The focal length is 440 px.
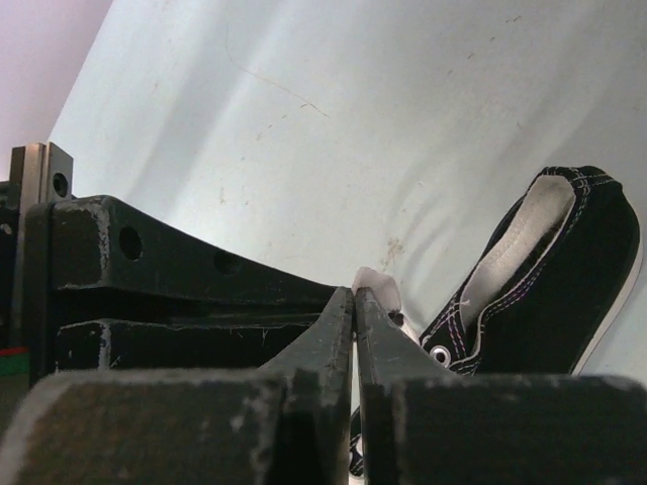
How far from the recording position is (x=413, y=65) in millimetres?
280

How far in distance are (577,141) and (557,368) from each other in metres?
0.116

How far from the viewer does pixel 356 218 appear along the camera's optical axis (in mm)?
290

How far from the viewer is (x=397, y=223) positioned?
0.890ft

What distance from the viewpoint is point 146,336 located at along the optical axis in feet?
0.333

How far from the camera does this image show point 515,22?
0.800 feet

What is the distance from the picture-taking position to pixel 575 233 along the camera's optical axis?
0.165m

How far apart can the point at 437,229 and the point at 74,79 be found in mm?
569

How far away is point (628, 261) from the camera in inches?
6.83

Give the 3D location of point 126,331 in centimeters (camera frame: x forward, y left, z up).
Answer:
(9.8, 4.3, -1.9)

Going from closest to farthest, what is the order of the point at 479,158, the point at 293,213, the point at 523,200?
the point at 523,200, the point at 479,158, the point at 293,213

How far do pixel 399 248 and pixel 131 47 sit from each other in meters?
0.409

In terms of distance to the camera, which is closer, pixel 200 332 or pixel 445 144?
pixel 200 332

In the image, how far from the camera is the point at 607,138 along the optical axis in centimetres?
20.8

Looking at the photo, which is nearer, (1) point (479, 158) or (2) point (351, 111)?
(1) point (479, 158)

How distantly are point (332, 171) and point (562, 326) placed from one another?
182 millimetres

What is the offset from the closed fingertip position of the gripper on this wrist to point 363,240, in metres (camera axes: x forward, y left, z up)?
(0.135, -0.016, 0.019)

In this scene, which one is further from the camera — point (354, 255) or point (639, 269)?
point (354, 255)

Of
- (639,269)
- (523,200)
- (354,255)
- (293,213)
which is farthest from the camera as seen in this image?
(293,213)

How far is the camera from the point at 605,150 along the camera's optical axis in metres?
0.207

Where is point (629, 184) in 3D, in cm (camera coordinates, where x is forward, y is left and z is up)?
(19.9, -14.9, 2.8)

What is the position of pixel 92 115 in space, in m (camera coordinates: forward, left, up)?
(0.526, 0.269, 0.148)

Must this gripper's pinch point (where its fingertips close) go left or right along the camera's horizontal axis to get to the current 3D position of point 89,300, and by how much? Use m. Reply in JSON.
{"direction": "left", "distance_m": 0.063}

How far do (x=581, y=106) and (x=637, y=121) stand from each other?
0.090 ft

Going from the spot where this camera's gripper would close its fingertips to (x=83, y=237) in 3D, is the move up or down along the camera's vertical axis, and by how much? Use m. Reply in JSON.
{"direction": "up", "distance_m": 0.019}

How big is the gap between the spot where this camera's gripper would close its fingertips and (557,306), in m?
0.094

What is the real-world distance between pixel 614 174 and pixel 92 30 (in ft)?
2.057
